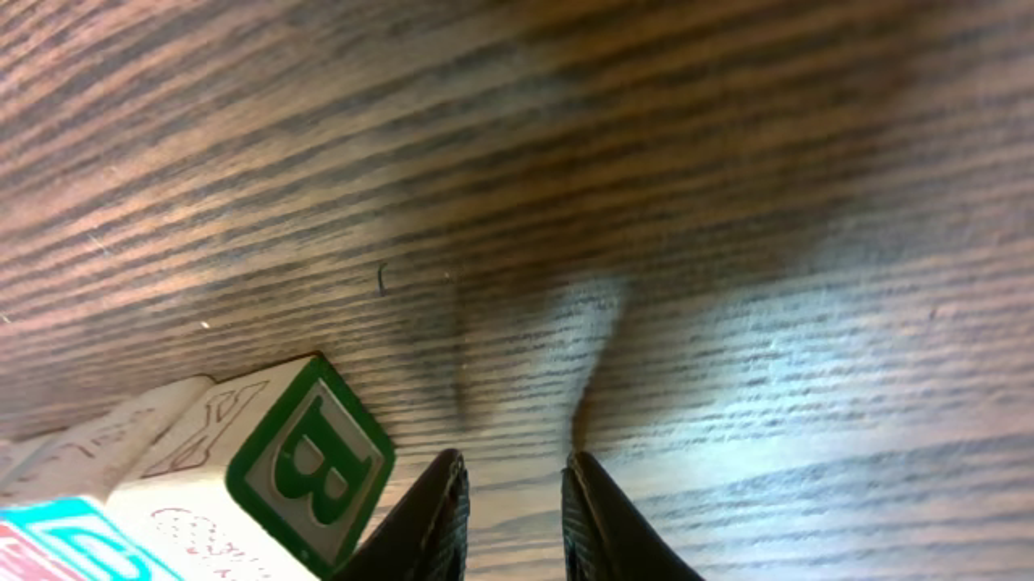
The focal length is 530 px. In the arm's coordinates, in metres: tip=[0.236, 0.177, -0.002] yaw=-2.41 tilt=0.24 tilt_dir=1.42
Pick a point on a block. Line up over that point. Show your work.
Block: pixel (249, 494)
Going straight down, the gripper lands at: (519, 446)
Offset right in the picture ≈ -0.037 m
Offset up in the picture ≈ 0.011 m, after correcting for the viewing angle (in raw pixels, the point is below the landing spot)
Picture right, in the arm's axes = (cos(yaw), sin(yaw)) = (cos(-2.41), sin(-2.41)) = (-0.744, -0.668)
Picture up, in the arm's axes = (-sin(yaw), cos(yaw)) = (0.668, -0.744)
Move = offset right * picture right + offset up * picture up = -0.037 * (-0.744, -0.668) + 0.011 * (0.668, -0.744) = (0.035, 0.017) m
Target = tip + move = (0.236, 0.177) + (0.035, 0.017) = (0.271, 0.194) m
Distance to move = sqrt(0.035^2 + 0.017^2) = 0.039 m
Lined up already (within 0.02 m)? 0.039 >= 0.02, so no
